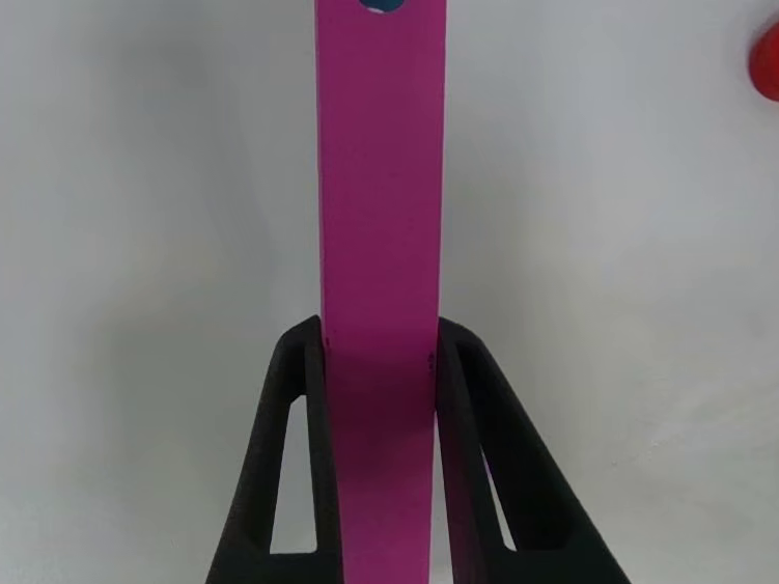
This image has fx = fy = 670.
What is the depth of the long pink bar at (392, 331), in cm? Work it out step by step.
Actual span ≈ 2.0 cm
Endpoints: (322, 331), (437, 331)
Span in the image = 437 - 322 = 115 px
Depth = focal length * actual span / span in the image = 670 * 2.0 / 115 = 11.7 cm
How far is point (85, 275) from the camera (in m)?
0.155
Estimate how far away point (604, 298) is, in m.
0.161
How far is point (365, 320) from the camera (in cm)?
11.7
